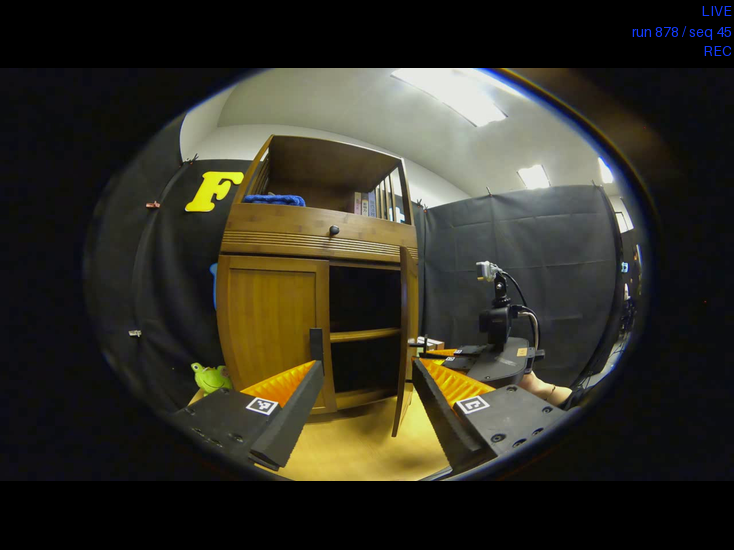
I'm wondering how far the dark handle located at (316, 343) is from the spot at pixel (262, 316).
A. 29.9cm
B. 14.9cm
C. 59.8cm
B
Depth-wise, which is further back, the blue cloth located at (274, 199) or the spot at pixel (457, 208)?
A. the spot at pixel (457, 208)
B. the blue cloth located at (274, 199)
A
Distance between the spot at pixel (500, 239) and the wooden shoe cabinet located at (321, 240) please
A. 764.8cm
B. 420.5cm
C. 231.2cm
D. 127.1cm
D
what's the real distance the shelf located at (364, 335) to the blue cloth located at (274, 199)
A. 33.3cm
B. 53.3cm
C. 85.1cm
B
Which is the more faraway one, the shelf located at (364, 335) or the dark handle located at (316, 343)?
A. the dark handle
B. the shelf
B
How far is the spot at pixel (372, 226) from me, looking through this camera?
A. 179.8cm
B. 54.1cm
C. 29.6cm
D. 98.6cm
B
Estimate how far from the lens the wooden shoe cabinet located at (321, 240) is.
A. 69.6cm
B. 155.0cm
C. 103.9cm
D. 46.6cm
D
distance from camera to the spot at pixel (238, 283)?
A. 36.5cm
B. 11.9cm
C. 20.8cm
A
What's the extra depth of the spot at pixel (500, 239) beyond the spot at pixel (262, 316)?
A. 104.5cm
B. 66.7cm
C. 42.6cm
B
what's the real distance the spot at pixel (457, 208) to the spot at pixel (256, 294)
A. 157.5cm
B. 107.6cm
A
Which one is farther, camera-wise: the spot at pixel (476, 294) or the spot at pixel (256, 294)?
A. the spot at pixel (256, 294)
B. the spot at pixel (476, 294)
B
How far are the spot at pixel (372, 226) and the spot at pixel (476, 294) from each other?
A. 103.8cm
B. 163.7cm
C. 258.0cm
A
